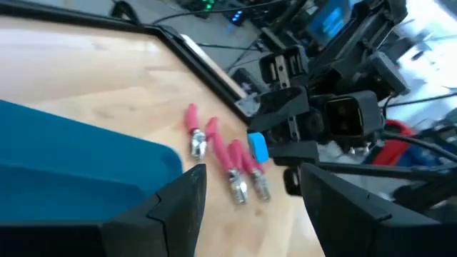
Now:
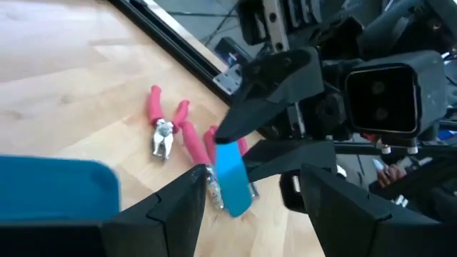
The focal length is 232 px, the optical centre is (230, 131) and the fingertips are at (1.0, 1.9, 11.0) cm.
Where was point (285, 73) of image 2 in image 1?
[287, 99]
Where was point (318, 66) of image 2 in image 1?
[306, 96]
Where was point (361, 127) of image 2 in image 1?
[334, 134]
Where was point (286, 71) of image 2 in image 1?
[287, 99]
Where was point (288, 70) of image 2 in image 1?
[288, 98]
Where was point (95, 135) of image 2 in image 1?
[152, 135]
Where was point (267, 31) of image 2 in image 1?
[277, 76]
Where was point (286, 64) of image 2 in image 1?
[288, 95]
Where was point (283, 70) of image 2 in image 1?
[285, 98]
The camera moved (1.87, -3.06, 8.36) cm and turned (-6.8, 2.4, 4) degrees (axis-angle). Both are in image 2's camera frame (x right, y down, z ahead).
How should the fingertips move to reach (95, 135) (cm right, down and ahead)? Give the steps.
Match in image 1: (152, 135)
Lens distortion: small
With the camera's turn undone = (152, 135) rotated by (6.8, -2.4, -4) degrees = (140, 113)
Parallax in x = 140 - 95 = 45 px
Pixels from centre = 140 - 230 = -90 px
Depth = (focal length × move right - pixels from centre × move ahead) / parallax = (232 × 1.87 - (-90) × 8.36) / 45 = (433.84 - (-752.4)) / 45 = 1186.24 / 45 = 26.4 cm
Right of the camera = (x - centre x) × depth / focal length = (95 - 230) × 26.4 / 232 = -15.4 cm
Down from the camera = (y - centre y) × depth / focal length = (135 - 131) × 26.4 / 232 = 0.5 cm
Offset = (right, down, depth) - fingertips = (-15.4, 0.5, 26.4) - (1.0, 1.9, 11.0) = (-16.4, -1.4, 15.4) cm
Between the fingers? no
